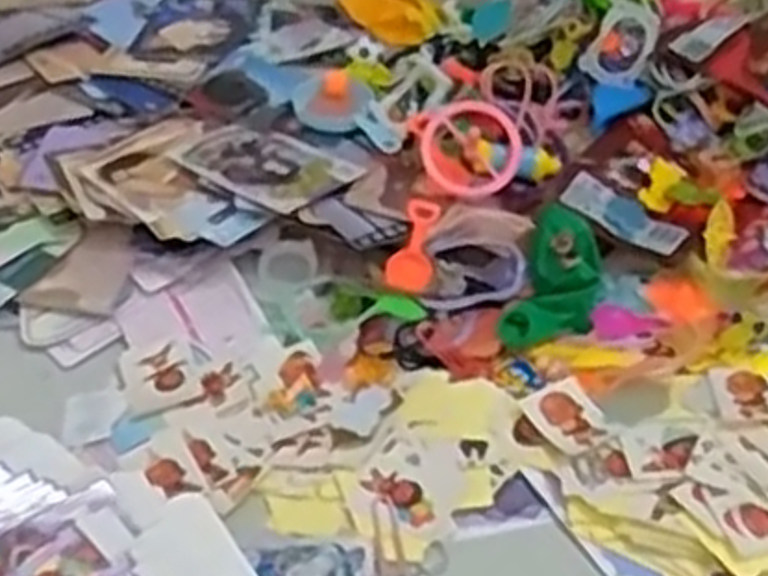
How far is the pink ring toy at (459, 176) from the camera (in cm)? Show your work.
Opposite edges: (416, 144), (524, 144)
Physical size ≈ 5.5 cm
Size in pixels = 524 − 416 = 108 px
Focal length ≈ 1220 px
Distance from the camera = focal length × physical size ÷ size in pixels = 1220 × 5.5 ÷ 108 = 62.1 cm
